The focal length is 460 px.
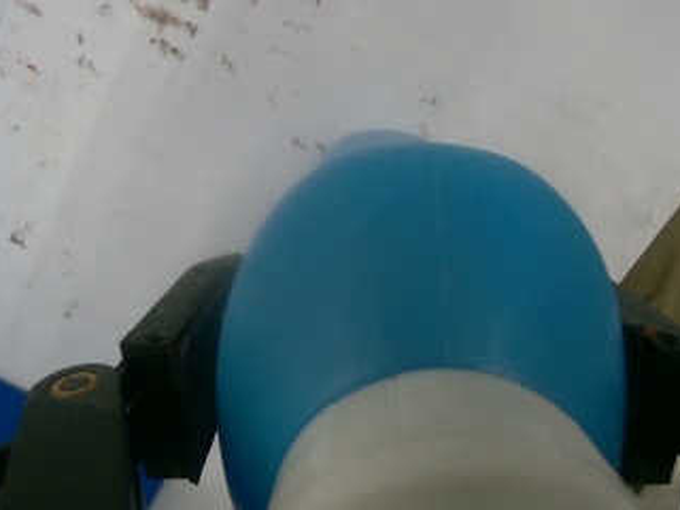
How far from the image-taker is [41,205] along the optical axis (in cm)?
22.4

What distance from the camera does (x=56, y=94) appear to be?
8.35 inches

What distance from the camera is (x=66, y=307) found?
0.24 meters

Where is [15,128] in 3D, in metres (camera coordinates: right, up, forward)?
(-0.152, 0.059, 0.216)

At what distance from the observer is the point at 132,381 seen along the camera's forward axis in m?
0.07

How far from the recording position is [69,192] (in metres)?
0.22

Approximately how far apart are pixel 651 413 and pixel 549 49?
0.18 m

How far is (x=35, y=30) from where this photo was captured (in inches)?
8.10

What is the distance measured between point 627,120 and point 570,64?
1.46 inches

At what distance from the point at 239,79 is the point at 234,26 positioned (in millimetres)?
23

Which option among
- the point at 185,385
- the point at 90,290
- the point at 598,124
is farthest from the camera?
the point at 90,290

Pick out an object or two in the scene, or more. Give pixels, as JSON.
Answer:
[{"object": "blue bottle", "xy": [423, 309]}]

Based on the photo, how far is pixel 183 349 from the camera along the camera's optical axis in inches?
2.93

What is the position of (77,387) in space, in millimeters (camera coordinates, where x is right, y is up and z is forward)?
(-39, -20, 69)

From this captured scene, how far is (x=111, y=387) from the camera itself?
0.07m

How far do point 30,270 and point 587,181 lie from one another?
0.908ft

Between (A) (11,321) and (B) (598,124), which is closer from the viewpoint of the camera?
(B) (598,124)

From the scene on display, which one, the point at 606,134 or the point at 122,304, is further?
the point at 122,304
